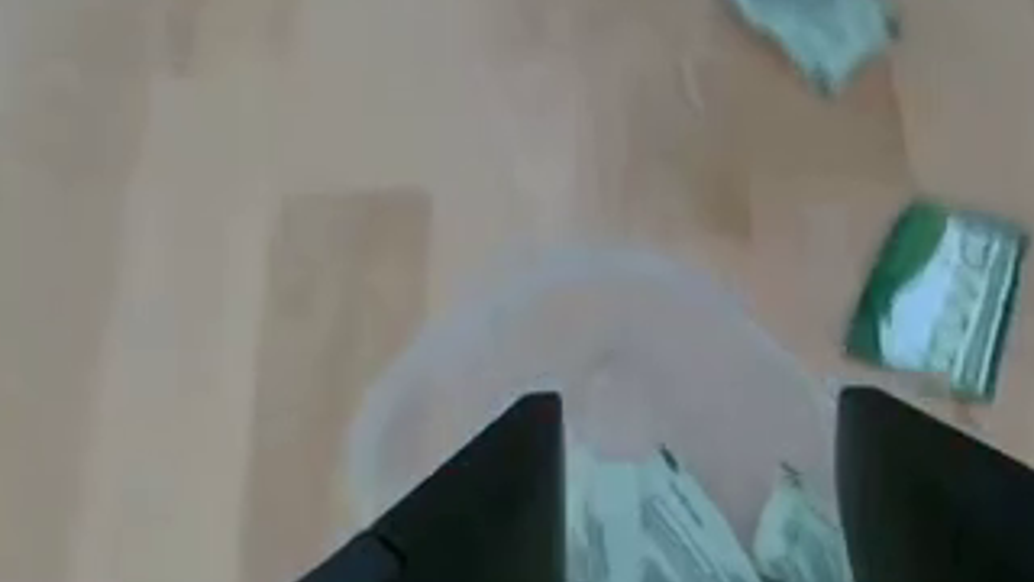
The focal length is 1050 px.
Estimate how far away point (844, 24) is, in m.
0.317
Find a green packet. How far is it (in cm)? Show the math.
Position in the image: (928, 328)
Opposite edges: (868, 283), (1010, 315)
Span in pixels = √((1010 − 868)² + (315 − 283)²) = 146 px
Actual span ≈ 3.8 cm
Depth = focal length × actual span / span in pixels = 1050 × 3.8 / 146 = 27.3 cm
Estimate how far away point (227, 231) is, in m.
0.311
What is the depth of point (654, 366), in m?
0.281
